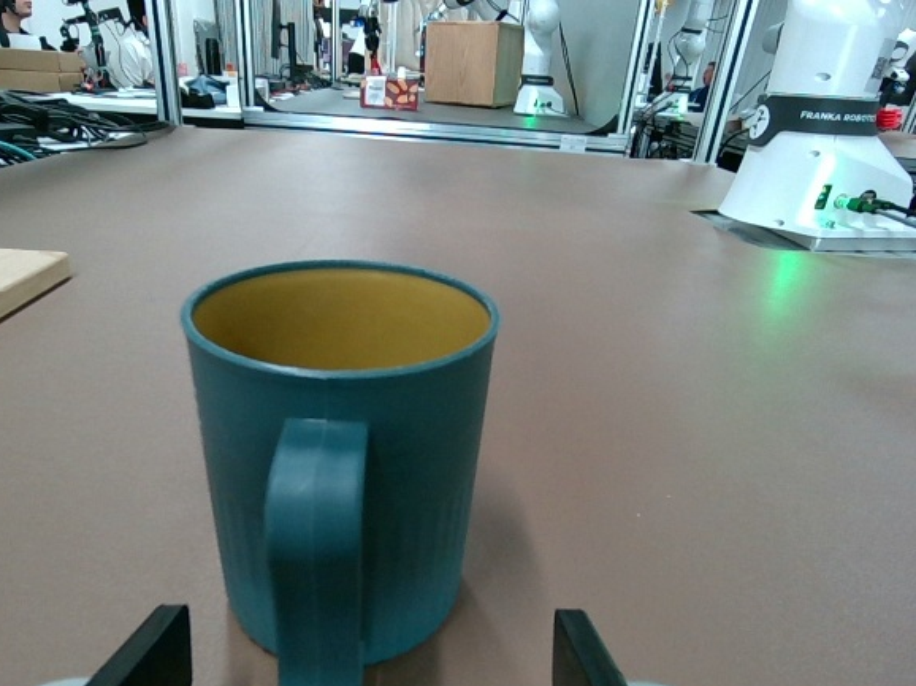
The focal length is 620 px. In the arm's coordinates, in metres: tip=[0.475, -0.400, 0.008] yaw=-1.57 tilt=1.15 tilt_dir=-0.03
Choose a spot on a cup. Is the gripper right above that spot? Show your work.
Cup: pixel (336, 461)
Where the gripper would land: (375, 619)
Gap right in the image ~ -0.007 m
Gap up in the image ~ -0.015 m (measured in the arm's xy plane; from this camera angle, the point appears above the landing spot)
Image right, in the arm's axes = (cos(yaw), sin(yaw)) = (cos(-1.57), sin(-1.57)) = (0.001, -1.000)
Image up, in the arm's axes = (-sin(yaw), cos(yaw)) = (1.000, 0.001)
Move = gap right * image right + gap up * image up = -0.007 * (0.001, -1.000) + (-0.015) * (1.000, 0.001) = (-0.015, 0.007) m
New position = tip + move = (0.475, -0.400) + (-0.015, 0.007) = (0.460, -0.393) m
Length of the move = sqrt((-0.015)**2 + 0.007**2) = 0.017 m
Lined up (within 0.02 m)? 0.017 < 0.02, so yes
